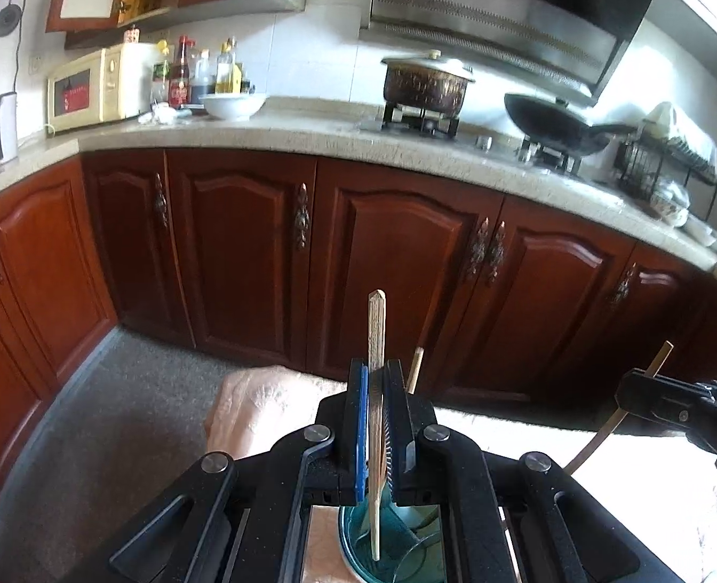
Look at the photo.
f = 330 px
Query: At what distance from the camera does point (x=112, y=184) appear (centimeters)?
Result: 72.2 cm
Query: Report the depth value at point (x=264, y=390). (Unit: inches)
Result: 15.0 in
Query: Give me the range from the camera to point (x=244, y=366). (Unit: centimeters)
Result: 105.0 cm
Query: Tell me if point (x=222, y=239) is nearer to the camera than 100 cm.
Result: Yes
